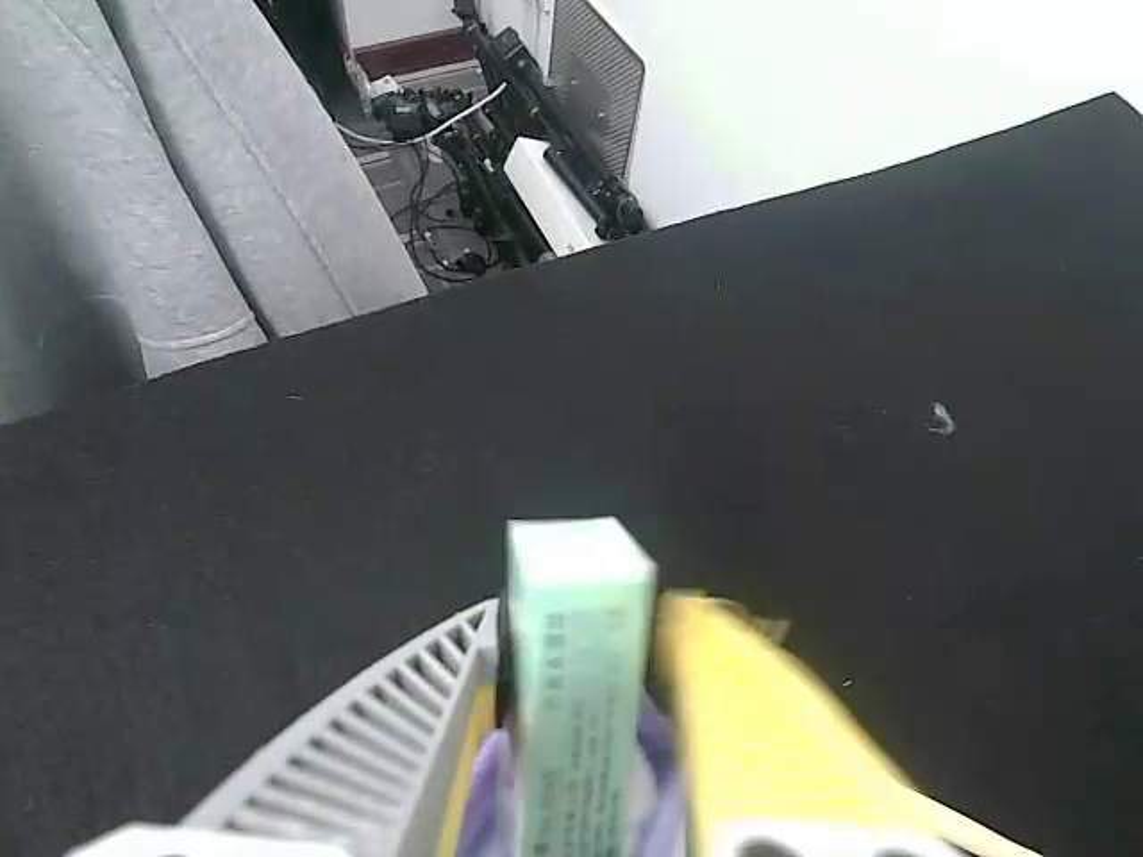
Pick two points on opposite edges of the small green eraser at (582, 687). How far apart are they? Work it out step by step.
Actual size ≈ 1.8 cm
Edge pixels: (517, 687), (642, 687)
Apparent size = 642 − 517 = 125 px
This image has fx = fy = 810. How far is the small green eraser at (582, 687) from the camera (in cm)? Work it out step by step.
Depth = focal length × actual size / apparent size = 810 × 1.8 / 125 = 11.7 cm
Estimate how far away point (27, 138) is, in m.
0.451
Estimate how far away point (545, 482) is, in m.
0.382
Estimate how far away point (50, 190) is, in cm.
48.4
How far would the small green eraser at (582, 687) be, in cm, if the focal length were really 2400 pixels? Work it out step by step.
Depth = focal length × actual size / apparent size = 2400 × 1.8 / 125 = 34.6 cm
